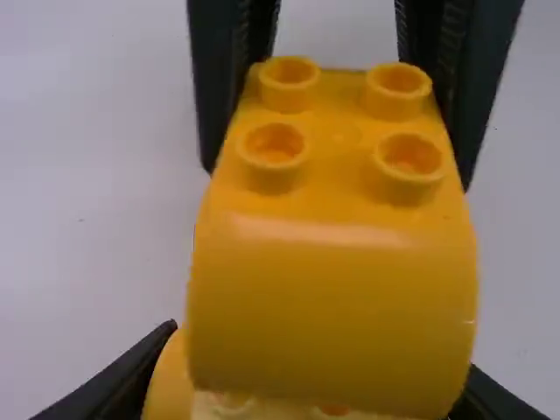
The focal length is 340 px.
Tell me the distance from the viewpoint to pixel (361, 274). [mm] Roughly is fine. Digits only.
38
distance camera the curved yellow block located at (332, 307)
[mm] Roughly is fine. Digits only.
38
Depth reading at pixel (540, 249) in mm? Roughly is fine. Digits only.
118
